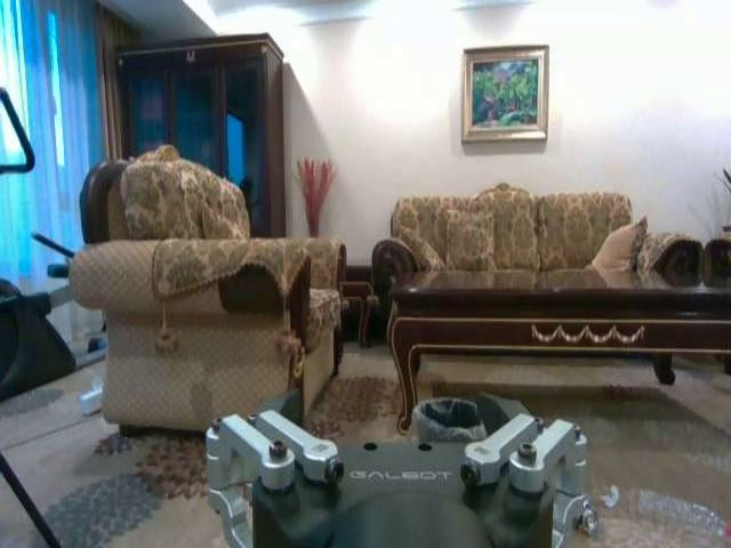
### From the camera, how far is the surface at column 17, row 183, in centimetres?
279.4cm

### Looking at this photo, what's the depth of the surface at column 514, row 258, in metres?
3.123m

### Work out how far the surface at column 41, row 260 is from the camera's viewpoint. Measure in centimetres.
296.6cm

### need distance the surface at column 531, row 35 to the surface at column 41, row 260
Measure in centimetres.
444.6cm

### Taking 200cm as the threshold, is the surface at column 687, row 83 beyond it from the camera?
yes

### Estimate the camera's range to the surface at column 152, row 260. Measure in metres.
1.435m

